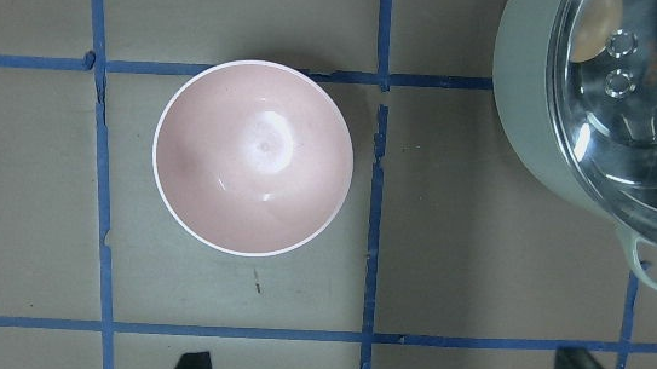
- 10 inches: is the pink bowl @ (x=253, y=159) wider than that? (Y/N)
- N
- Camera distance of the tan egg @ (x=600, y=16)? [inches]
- Approximately 15.5 inches.
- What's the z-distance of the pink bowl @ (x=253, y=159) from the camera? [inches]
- It's 18.7 inches away.
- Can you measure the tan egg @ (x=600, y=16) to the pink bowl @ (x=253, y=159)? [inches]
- Approximately 11.3 inches.
